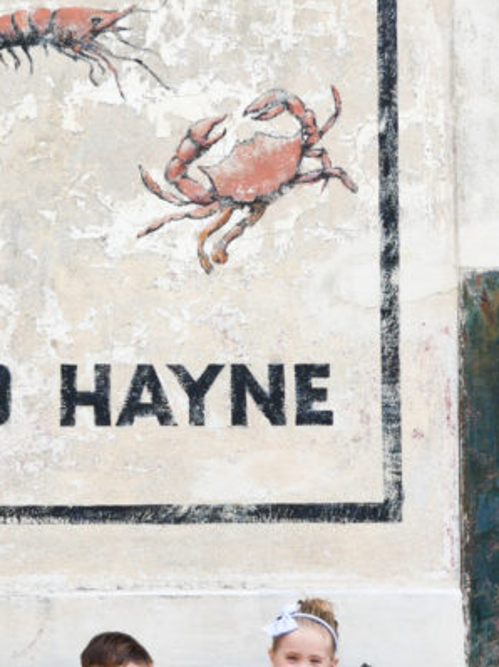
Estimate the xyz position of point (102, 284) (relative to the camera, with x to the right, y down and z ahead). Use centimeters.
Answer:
(-45, -15, 421)

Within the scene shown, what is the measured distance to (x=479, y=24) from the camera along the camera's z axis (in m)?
4.30

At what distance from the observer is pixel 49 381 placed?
13.7 feet

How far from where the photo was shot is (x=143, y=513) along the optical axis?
416 centimetres

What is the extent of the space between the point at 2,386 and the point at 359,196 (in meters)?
1.23

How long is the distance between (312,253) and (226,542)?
909mm

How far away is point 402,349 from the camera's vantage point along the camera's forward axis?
168 inches

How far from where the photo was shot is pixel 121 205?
166 inches

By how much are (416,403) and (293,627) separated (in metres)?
0.96

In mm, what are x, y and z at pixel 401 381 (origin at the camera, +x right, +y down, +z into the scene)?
(458, 143, 4260)

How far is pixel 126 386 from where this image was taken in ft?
13.8

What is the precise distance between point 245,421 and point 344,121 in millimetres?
971

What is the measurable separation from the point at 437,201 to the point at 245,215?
0.59m

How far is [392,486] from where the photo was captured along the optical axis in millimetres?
4231

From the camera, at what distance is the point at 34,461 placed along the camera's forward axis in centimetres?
415

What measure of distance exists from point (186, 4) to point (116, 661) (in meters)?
1.99

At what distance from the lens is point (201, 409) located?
166 inches

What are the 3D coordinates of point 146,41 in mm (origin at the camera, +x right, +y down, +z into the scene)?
(-318, -904, 4248)
